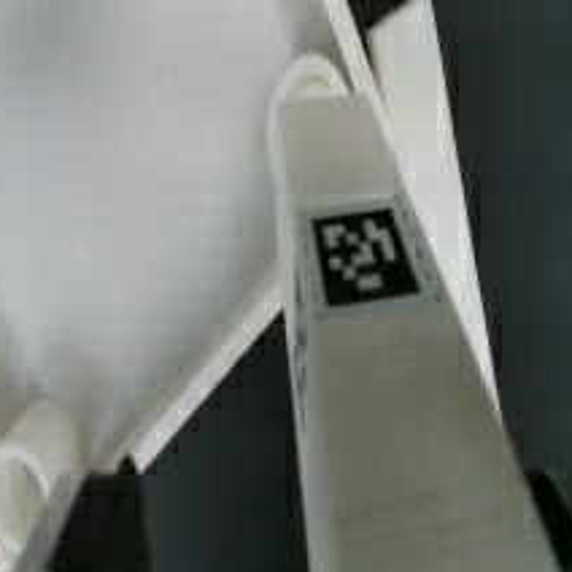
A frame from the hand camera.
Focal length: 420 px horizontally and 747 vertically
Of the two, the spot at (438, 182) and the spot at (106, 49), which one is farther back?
spot at (106, 49)
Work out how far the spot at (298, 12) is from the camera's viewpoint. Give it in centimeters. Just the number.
17.9
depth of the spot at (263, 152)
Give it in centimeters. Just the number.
19.0
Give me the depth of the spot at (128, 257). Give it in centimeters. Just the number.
20.3
